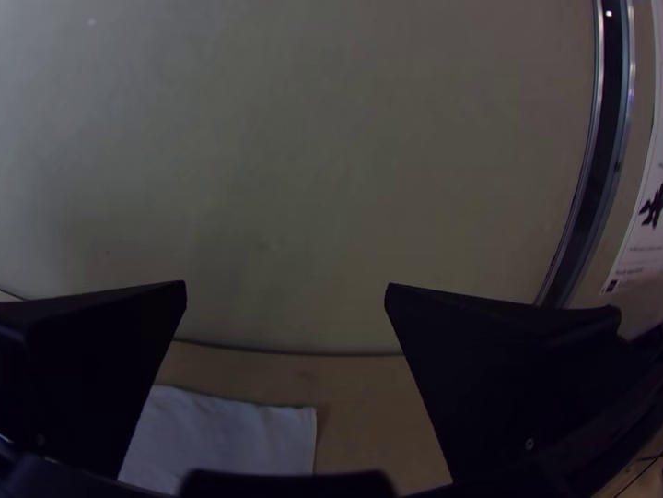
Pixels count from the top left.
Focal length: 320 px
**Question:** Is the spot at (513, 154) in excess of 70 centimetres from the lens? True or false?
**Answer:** false

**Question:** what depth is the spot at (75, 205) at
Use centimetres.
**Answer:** 35.9 centimetres

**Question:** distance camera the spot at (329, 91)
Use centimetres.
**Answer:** 31.7 centimetres

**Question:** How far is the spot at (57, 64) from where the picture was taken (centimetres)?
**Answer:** 25.1 centimetres

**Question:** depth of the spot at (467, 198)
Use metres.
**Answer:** 0.392 metres

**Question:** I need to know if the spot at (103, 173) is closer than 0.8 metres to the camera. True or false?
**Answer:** true

